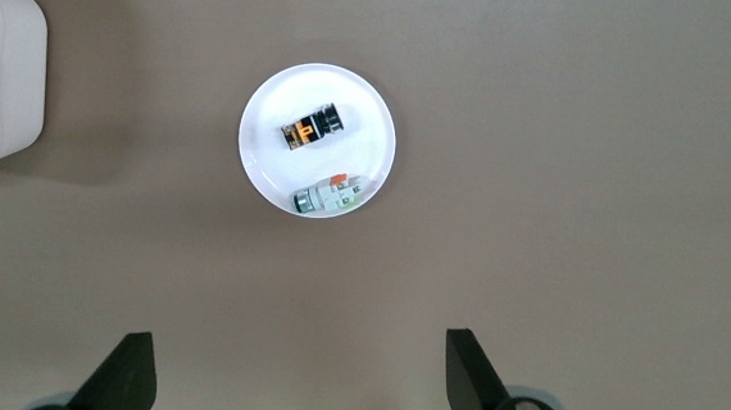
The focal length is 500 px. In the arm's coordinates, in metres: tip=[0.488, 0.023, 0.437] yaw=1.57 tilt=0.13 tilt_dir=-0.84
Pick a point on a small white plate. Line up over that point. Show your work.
Small white plate: at (362, 147)
Going straight down, the gripper lands at: (355, 135)
Gap right in the image ≈ 0.007 m
Gap up in the image ≈ -0.014 m
Image right, in the arm's axes = (cos(yaw), sin(yaw)) = (cos(1.57), sin(1.57)) = (0.001, 1.000)
Image up, in the arm's axes = (-sin(yaw), cos(yaw)) = (-1.000, 0.001)
Move = gap right × image right + gap up × image up = 0.007 × (0.001, 1.000) + (-0.014) × (-1.000, 0.001) = (0.014, 0.007) m
Target = tip + move = (0.488, 0.023) + (0.014, 0.007) = (0.502, 0.030) m
Length of the move = √(0.014² + 0.007²) = 0.016 m
Lined up to begin with (within 0.02 m)? 0.016 < 0.02, so yes
